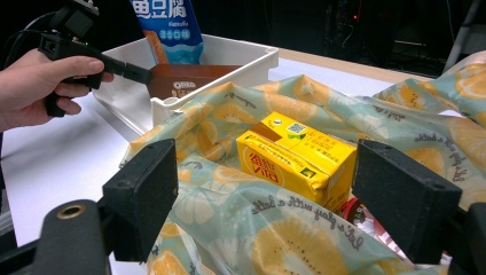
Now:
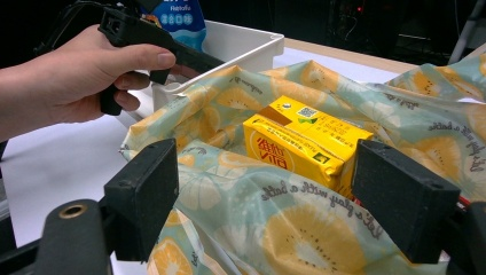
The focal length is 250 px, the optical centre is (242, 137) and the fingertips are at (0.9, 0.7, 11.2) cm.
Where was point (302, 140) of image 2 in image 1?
[291, 155]
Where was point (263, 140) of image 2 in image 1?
[255, 155]
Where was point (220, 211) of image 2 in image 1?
[213, 225]
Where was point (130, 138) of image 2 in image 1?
[130, 154]
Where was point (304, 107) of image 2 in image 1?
[294, 123]
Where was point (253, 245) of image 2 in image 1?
[243, 257]
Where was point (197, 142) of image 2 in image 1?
[194, 156]
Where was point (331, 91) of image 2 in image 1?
[323, 104]
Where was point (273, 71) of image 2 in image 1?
[266, 86]
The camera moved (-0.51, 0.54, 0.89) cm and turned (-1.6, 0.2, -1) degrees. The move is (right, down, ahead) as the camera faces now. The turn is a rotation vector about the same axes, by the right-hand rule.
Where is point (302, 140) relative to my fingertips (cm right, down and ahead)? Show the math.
Match in image 1: (291, 155)
Lens distortion: small
Corrected for the turn = (291, 155) rotated by (1.6, -0.2, 1) degrees = (290, 149)
Parallax in x = 290 - 302 = -12 px
Pixels from centre = 290 - 242 = 48 px
Depth = (focal length * move right - pixels from centre * move ahead) / parallax = (250 * (-0.51) - 48 * 0.89) / (-12) = (-127.5 - 42.72) / (-12) = -170.22 / (-12) = 14.2 cm
Right of the camera = (x - centre x) * depth / focal length = (302 - 242) * 14.2 / 250 = 3.4 cm
Down from the camera = (y - centre y) * depth / focal length = (140 - 137) * 14.2 / 250 = 0.2 cm
From the fingertips = (right, down, depth) - fingertips = (3.4, 0.2, 14.2) - (0.9, 0.7, 11.2) = (2.5, -0.5, 3.0) cm
Is that point where the fingertips would close? no
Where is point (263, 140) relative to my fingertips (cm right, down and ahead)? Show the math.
Match in image 1: (255, 155)
Lens distortion: small
Corrected for the turn = (255, 155) rotated by (1.6, -0.2, 1) degrees = (254, 148)
Parallax in x = 254 - 263 = -9 px, too small to triangulate
Depth ≈ 14.8 cm
Right of the camera = (x - centre x) * depth / focal length = (263 - 242) * 14.8 / 250 = 1.2 cm
Down from the camera = (y - centre y) * depth / focal length = (140 - 137) * 14.8 / 250 = 0.2 cm
From the fingertips = (right, down, depth) - fingertips = (1.2, 0.2, 14.8) - (0.9, 0.7, 11.2) = (0.3, -0.5, 3.6) cm
Is that point where the fingertips would close? no
